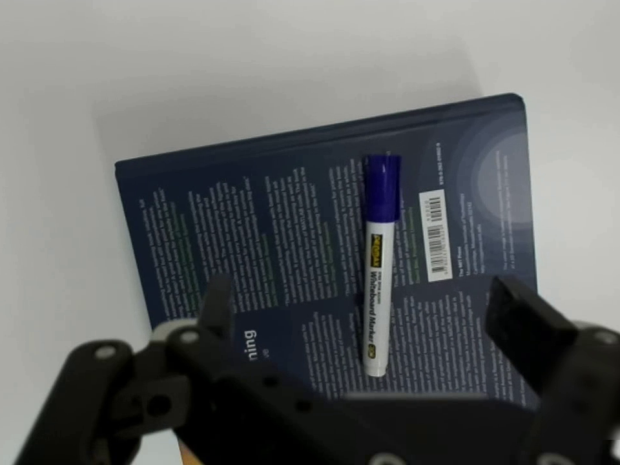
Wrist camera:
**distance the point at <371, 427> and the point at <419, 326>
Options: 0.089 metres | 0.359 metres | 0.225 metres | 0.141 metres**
0.225 metres

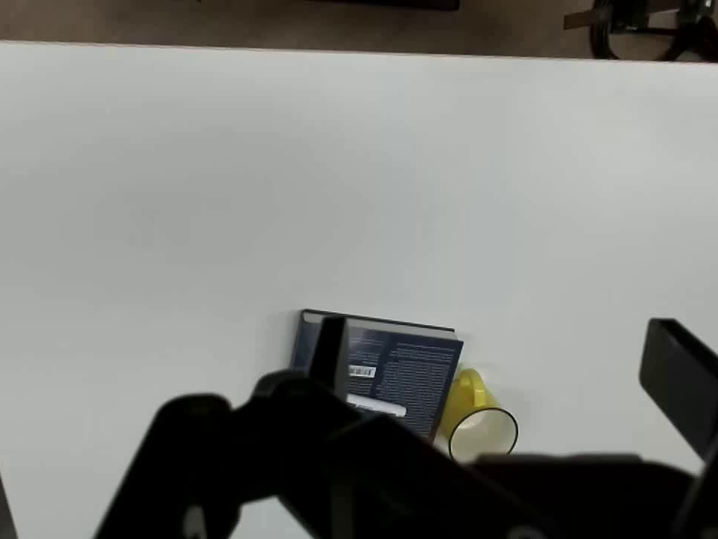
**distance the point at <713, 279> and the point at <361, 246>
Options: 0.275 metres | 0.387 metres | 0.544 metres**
0.544 metres

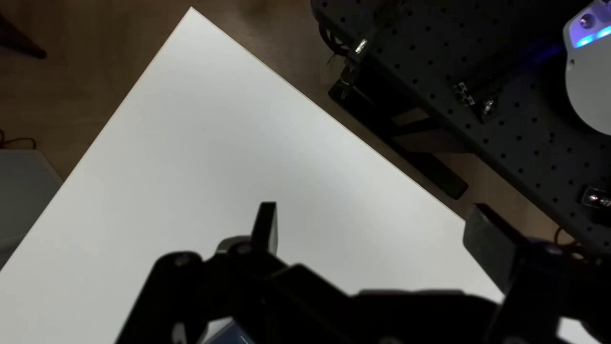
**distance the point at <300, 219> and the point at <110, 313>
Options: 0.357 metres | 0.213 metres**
0.357 metres

